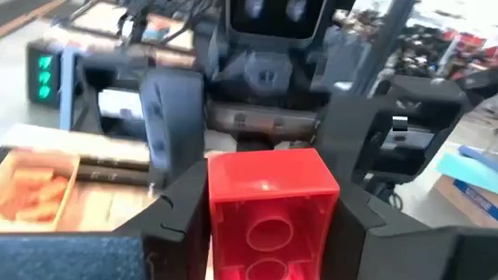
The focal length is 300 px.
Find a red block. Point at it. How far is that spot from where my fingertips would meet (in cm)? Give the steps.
Where the fingertips would meet: pixel (259, 175), depth ~ 11.0 cm
Red block: pixel (273, 188), depth ~ 7.6 cm
Ahead = object depth - fingertip depth = 7.6 - 11.0 = -3.4 cm
Right of the fingertips ~ 0.0 cm
Down from the fingertips ~ -0.3 cm
Straight-line distance = sqrt(ahead**2 + right**2 + down**2) = sqrt((-3.4)**2 + 0.0**2 + (-0.3)**2) = 3.4 cm
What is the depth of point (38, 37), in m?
3.55
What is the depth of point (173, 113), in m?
0.13
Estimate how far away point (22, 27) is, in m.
3.71
